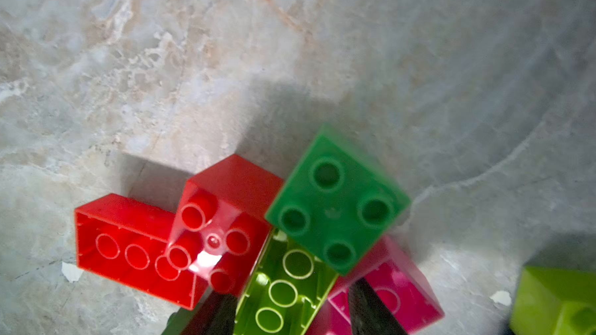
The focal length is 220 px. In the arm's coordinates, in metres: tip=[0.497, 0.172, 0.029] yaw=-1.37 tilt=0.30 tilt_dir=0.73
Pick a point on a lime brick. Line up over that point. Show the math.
Lime brick: pixel (275, 314)
Where the gripper would land: (288, 287)
Error right in the picture ≈ -0.004 m
Error up in the picture ≈ -0.005 m
Picture right, in the arm's axes = (cos(yaw), sin(yaw)) = (cos(-1.37), sin(-1.37)) = (0.199, -0.980)
Picture up, in the arm's axes = (-sin(yaw), cos(yaw)) = (0.980, 0.199)
Move = error right × picture right + error up × picture up = -0.004 × (0.199, -0.980) + (-0.005) × (0.980, 0.199) = (-0.006, 0.003) m
Target = tip + move = (0.497, 0.172) + (-0.006, 0.003) = (0.491, 0.175) m
Length of the move = √((-0.006)² + 0.003²) = 0.007 m
Lined up already (within 0.02 m)? 0.007 < 0.02, so yes
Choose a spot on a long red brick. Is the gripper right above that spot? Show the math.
Long red brick: pixel (125, 238)
Where the gripper would land: (288, 287)
Error right in the picture ≈ -0.081 m
Error up in the picture ≈ 0.011 m
Picture right, in the arm's axes = (cos(yaw), sin(yaw)) = (cos(-1.37), sin(-1.37)) = (0.199, -0.980)
Picture up, in the arm's axes = (-sin(yaw), cos(yaw)) = (0.980, 0.199)
Move = error right × picture right + error up × picture up = -0.081 × (0.199, -0.980) + 0.011 × (0.980, 0.199) = (-0.005, 0.082) m
Target = tip + move = (0.497, 0.172) + (-0.005, 0.082) = (0.492, 0.254) m
Length of the move = √((-0.005)² + 0.082²) = 0.082 m
Lined up (within 0.02 m)? 0.082 ≥ 0.02, so no
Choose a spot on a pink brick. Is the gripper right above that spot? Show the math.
Pink brick: pixel (393, 293)
Where the gripper would land: (288, 287)
Error right in the picture ≈ 0.041 m
Error up in the picture ≈ 0.004 m
Picture right, in the arm's axes = (cos(yaw), sin(yaw)) = (cos(-1.37), sin(-1.37)) = (0.199, -0.980)
Picture up, in the arm's axes = (-sin(yaw), cos(yaw)) = (0.980, 0.199)
Move = error right × picture right + error up × picture up = 0.041 × (0.199, -0.980) + 0.004 × (0.980, 0.199) = (0.012, -0.039) m
Target = tip + move = (0.497, 0.172) + (0.012, -0.039) = (0.509, 0.133) m
Length of the move = √(0.012² + (-0.039)²) = 0.041 m
Lined up (within 0.02 m)? 0.041 ≥ 0.02, so no
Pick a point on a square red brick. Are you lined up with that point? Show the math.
Square red brick: pixel (222, 225)
Where the gripper would land: (288, 287)
Error right in the picture ≈ -0.025 m
Error up in the picture ≈ 0.030 m
Picture right, in the arm's axes = (cos(yaw), sin(yaw)) = (cos(-1.37), sin(-1.37)) = (0.199, -0.980)
Picture up, in the arm's axes = (-sin(yaw), cos(yaw)) = (0.980, 0.199)
Move = error right × picture right + error up × picture up = -0.025 × (0.199, -0.980) + 0.030 × (0.980, 0.199) = (0.024, 0.030) m
Target = tip + move = (0.497, 0.172) + (0.024, 0.030) = (0.521, 0.202) m
Length of the move = √(0.024² + 0.030²) = 0.038 m
Lined up (within 0.02 m)? 0.038 ≥ 0.02, so no
